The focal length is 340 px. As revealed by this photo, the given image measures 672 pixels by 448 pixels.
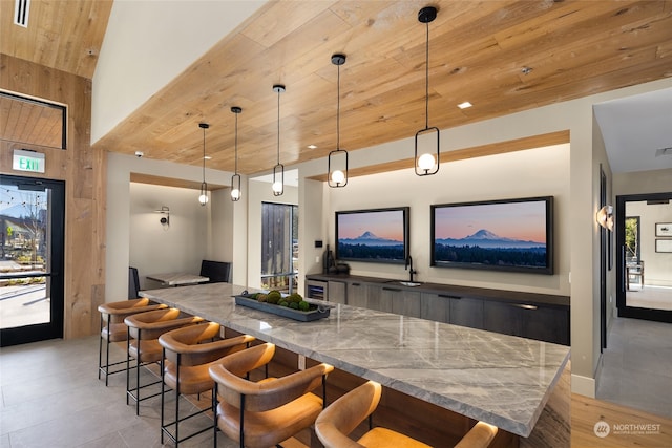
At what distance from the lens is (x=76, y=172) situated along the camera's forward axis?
16.1ft

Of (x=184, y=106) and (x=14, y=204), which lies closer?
(x=184, y=106)

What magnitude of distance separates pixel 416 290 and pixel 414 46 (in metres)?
2.99

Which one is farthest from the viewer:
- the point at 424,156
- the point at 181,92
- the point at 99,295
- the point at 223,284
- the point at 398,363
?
the point at 99,295

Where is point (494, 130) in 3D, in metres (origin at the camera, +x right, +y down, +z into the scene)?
(1.75, -1.04, 3.73)

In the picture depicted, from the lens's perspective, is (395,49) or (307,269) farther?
(307,269)

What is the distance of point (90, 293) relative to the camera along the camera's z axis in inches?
197

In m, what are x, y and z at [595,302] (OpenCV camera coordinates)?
(2.59, 0.78, 3.34)

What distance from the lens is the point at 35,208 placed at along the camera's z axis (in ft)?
15.4

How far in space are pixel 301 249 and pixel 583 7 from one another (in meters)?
4.79

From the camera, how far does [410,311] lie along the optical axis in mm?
4453

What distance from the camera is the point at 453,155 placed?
167 inches

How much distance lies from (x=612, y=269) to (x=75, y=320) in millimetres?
8767

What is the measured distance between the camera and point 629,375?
373cm

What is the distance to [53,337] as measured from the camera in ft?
15.7

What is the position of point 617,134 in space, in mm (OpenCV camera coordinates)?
(3346, -1059, 3984)

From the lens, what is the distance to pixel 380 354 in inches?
68.2

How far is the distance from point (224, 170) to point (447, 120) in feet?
15.2

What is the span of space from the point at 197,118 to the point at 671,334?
7742 mm

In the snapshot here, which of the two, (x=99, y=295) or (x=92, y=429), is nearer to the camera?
(x=92, y=429)

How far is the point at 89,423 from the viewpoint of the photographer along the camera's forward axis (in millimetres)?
2713

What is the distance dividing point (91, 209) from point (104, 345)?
6.58 feet

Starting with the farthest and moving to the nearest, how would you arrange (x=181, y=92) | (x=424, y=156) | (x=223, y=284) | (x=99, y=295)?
(x=99, y=295) → (x=223, y=284) → (x=181, y=92) → (x=424, y=156)
